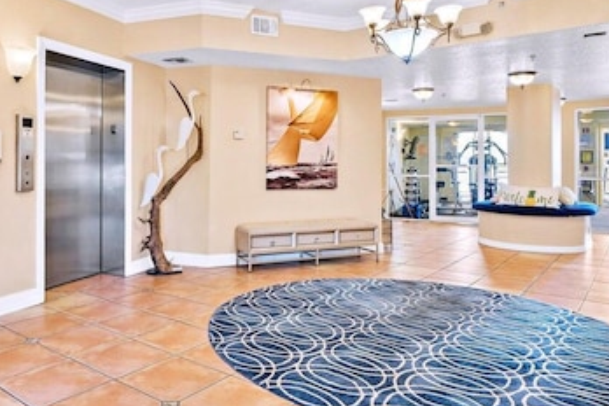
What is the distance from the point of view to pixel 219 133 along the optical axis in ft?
19.0

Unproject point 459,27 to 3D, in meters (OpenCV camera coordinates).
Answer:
(1.57, -1.84, 5.18)

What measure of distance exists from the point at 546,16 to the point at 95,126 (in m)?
4.67

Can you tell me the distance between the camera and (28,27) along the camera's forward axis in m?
3.91

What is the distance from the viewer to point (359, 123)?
22.6 ft

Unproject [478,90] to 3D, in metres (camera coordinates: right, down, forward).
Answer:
(2.86, -1.92, 8.49)

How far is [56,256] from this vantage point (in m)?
4.75

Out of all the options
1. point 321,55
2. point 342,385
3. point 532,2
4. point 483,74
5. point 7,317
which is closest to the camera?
point 342,385

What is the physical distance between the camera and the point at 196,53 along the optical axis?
5191 mm

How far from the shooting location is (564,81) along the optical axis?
7767 millimetres

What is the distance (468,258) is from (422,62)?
9.39 feet

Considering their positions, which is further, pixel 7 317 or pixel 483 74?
pixel 483 74

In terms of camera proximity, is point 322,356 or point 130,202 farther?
point 130,202

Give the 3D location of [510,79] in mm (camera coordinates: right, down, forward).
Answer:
(2687, -1671, 6796)

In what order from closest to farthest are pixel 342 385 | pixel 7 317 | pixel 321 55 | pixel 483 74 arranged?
pixel 342 385 → pixel 7 317 → pixel 321 55 → pixel 483 74

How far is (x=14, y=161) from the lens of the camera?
12.8 ft

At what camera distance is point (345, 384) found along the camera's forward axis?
302 cm

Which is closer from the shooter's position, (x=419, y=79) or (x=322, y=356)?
(x=322, y=356)

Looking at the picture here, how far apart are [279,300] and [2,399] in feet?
8.37

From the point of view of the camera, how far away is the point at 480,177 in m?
10.9

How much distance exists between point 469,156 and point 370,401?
30.3ft

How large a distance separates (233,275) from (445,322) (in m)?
2.37

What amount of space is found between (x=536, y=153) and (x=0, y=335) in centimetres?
768
